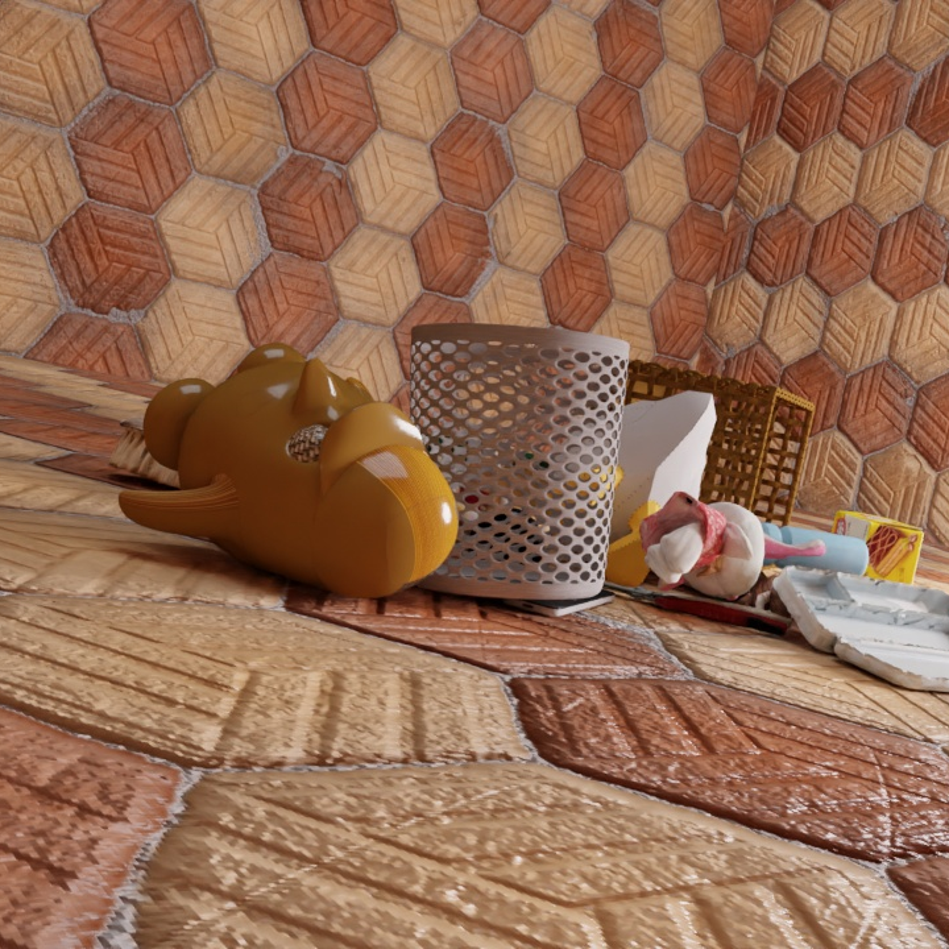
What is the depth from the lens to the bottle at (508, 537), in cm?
104.1
